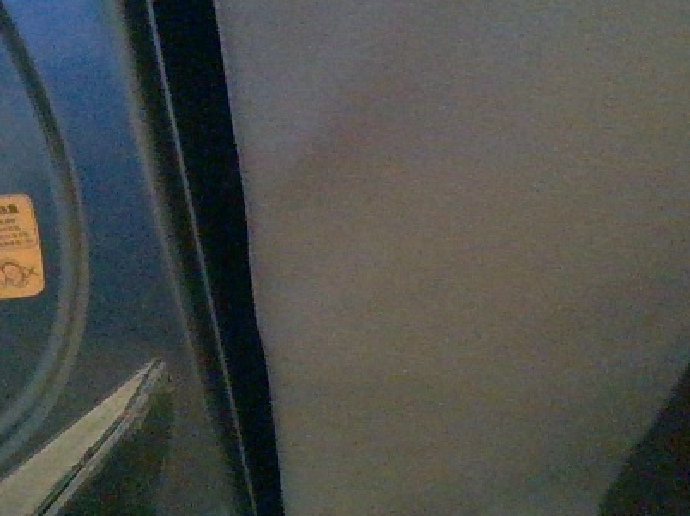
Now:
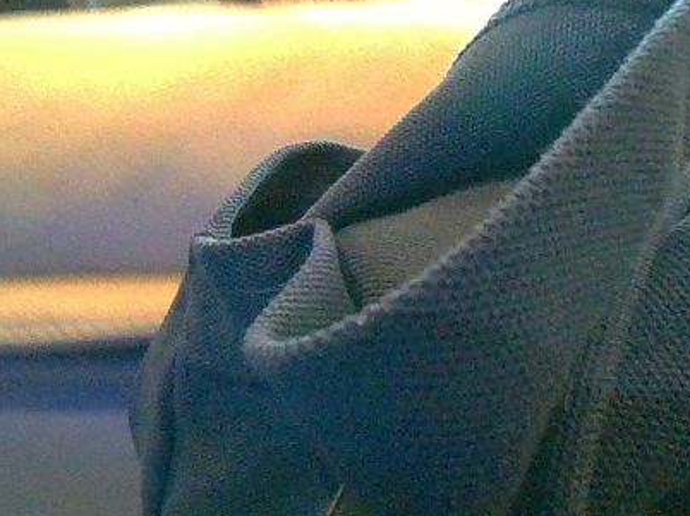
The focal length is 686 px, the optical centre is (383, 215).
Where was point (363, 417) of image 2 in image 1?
moved
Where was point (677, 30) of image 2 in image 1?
out of view
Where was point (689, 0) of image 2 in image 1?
out of view
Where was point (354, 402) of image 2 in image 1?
moved
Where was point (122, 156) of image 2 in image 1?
out of view
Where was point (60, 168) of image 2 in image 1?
out of view
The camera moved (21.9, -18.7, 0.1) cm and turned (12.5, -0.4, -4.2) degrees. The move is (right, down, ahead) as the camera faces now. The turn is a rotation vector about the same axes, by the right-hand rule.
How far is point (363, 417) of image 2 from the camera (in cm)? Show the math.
In image 1: it moved, so can't triangulate
Depth ~ 6.0 cm
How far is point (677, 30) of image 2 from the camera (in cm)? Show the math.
In image 1: out of view, so can't triangulate
Depth ~ 6.6 cm
